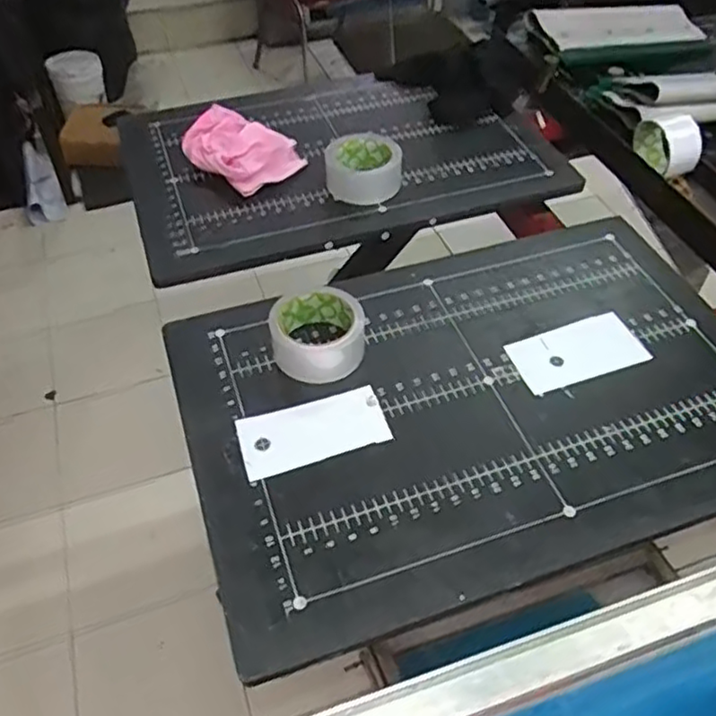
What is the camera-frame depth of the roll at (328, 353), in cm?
70.6
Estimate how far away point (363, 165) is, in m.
0.89
